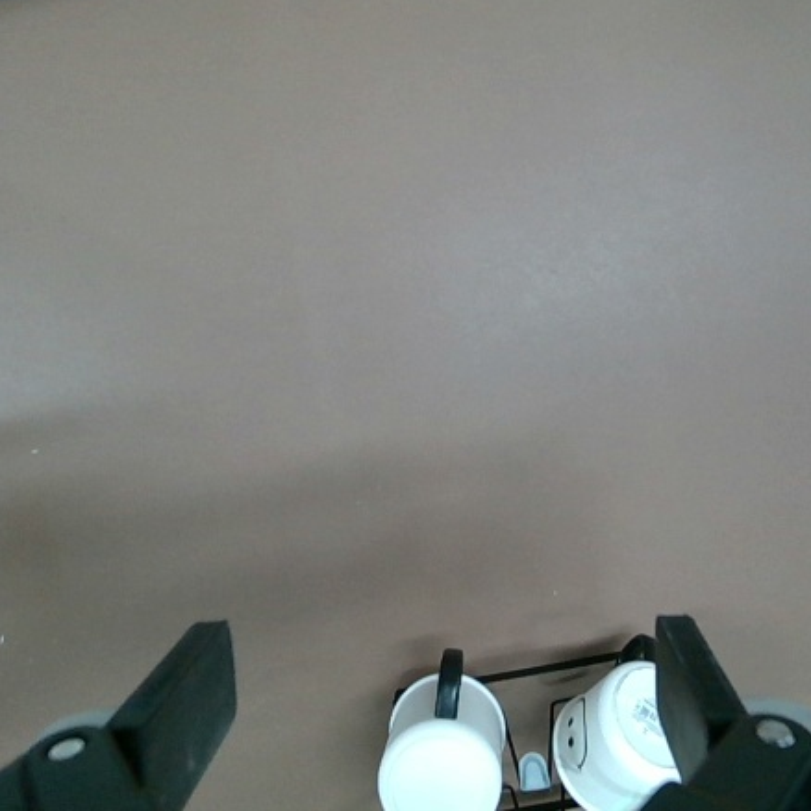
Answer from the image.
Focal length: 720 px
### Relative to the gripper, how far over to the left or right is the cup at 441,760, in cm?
2.2 centimetres left

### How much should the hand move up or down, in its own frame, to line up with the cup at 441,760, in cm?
24.8 centimetres down

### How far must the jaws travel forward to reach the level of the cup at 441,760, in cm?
30.3 centimetres

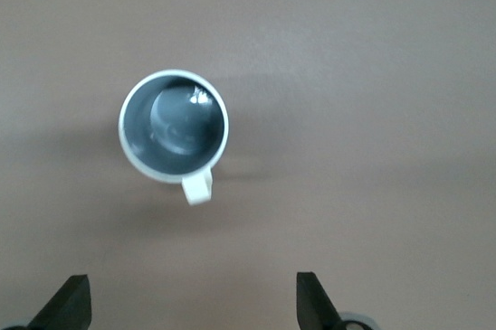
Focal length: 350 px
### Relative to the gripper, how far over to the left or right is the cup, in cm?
3.2 centimetres left

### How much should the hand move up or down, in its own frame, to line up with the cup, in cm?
6.8 centimetres up

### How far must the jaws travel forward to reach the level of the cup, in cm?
20.3 centimetres

